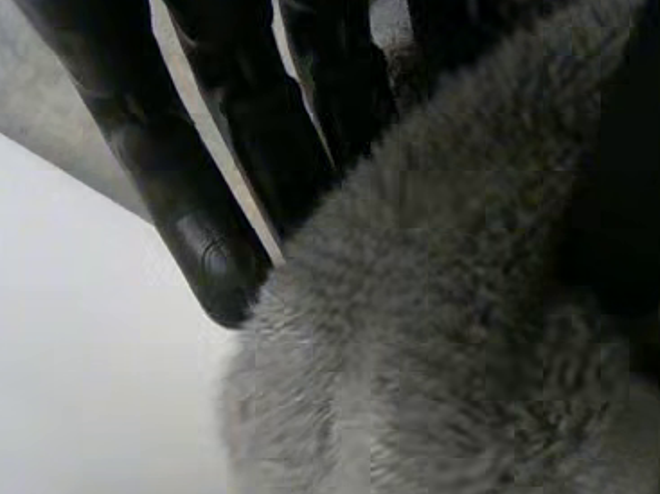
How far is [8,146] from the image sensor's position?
47.4 cm

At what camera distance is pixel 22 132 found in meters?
0.482

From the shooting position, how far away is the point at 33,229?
1.404 feet

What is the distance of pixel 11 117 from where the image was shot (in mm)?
480

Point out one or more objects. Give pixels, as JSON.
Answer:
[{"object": "grey cloth", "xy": [482, 478]}]

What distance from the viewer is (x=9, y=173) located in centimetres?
45.2

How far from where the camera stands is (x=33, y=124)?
48.1 centimetres
